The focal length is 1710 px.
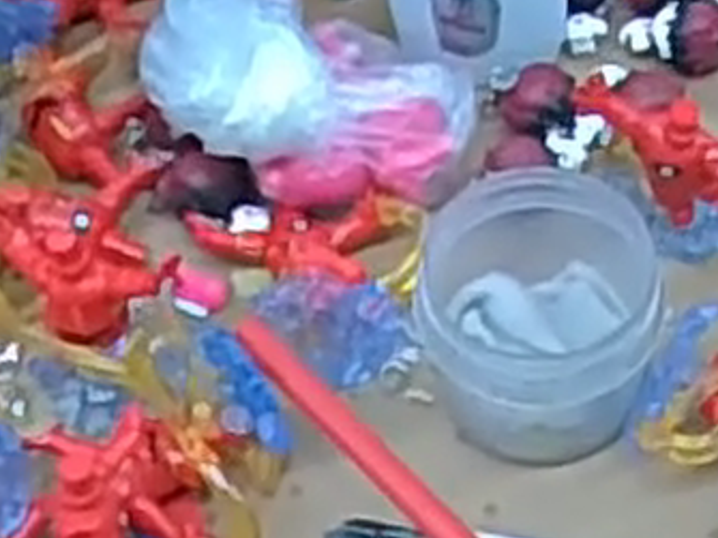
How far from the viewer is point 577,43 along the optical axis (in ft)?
1.51

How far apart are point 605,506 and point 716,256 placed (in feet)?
0.25

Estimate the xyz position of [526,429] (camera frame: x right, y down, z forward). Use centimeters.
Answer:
(3.7, 3.6, 37.9)

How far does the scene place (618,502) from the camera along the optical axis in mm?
384

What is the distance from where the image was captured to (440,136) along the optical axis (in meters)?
0.42

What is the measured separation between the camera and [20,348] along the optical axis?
420 millimetres

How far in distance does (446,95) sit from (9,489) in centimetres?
14.1

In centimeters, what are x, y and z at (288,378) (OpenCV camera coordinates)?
(-1.5, 2.4, 37.9)

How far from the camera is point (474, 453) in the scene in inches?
15.49

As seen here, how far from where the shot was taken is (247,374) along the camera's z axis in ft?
1.25

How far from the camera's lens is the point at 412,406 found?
0.40 m

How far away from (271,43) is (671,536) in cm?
15.0

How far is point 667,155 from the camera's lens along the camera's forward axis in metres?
0.39

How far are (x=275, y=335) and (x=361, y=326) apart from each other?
0.081 feet

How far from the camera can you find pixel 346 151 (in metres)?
0.42

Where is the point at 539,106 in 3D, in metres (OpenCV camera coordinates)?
(0.046, -0.042, 0.436)

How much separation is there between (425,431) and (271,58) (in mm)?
96
